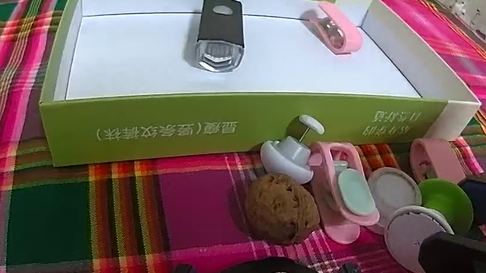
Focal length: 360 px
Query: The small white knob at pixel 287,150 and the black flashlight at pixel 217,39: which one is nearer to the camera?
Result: That would be the small white knob.
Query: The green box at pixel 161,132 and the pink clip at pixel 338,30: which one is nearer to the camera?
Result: That would be the green box.
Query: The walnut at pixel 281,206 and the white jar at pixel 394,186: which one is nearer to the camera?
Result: That would be the walnut.
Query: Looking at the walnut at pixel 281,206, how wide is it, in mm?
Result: roughly 28mm
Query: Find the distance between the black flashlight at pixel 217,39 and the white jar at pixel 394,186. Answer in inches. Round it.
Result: Somewhere around 5in.
